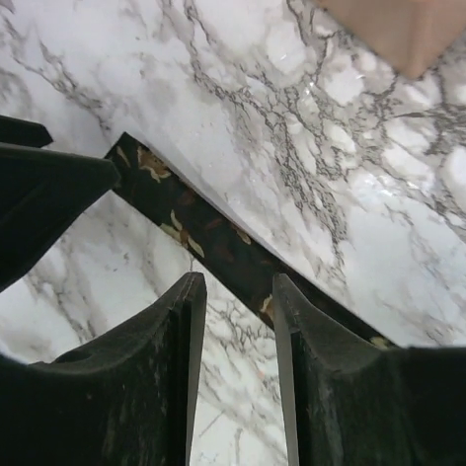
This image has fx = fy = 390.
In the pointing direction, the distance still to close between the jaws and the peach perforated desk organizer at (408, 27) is 9 cm.
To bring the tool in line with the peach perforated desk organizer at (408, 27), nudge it right.
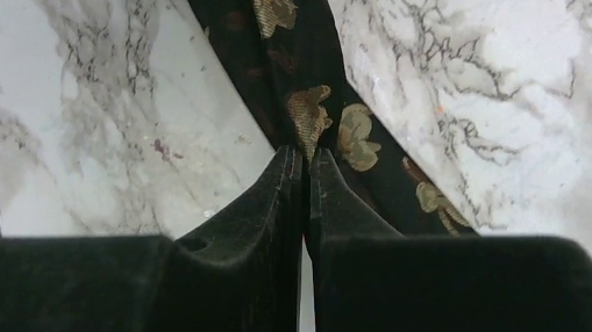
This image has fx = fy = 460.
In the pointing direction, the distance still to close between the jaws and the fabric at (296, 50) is 4 cm.
